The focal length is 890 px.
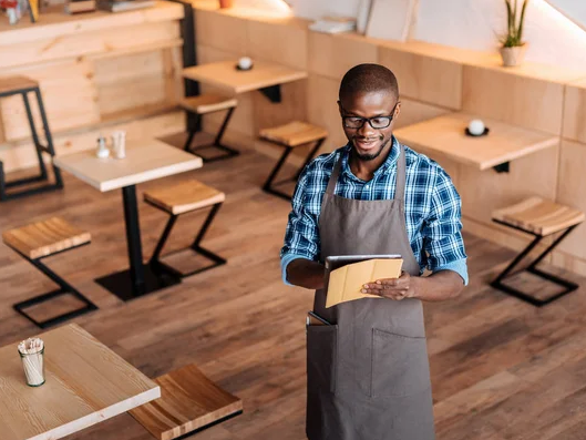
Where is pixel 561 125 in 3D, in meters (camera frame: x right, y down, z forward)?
(1.44, -0.51, 4.80)

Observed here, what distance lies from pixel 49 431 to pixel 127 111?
17.2ft

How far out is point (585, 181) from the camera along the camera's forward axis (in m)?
4.79

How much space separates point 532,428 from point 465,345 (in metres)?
0.71

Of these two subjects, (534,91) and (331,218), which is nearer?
(331,218)

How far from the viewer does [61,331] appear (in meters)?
3.08

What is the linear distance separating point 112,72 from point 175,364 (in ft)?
12.3

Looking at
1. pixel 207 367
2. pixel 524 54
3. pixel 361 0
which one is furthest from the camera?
pixel 361 0

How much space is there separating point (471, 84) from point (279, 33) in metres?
1.89

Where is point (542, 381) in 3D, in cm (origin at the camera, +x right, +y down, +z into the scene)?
(111, 72, 397)

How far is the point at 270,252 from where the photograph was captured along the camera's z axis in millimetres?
5381

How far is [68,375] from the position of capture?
281 cm

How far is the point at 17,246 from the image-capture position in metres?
4.65

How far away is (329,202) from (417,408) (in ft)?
2.05

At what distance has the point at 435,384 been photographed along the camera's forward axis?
3975 millimetres

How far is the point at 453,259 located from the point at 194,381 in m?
1.72

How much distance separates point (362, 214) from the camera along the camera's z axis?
2260mm

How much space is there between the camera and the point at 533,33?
16.9 ft

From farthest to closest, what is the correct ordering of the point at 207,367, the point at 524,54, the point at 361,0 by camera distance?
the point at 361,0, the point at 524,54, the point at 207,367

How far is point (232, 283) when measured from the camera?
16.5 feet

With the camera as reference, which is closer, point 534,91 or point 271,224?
point 534,91

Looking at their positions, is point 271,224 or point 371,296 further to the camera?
point 271,224

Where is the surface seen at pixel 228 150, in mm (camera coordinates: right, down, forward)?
(-518, -563, 7158)
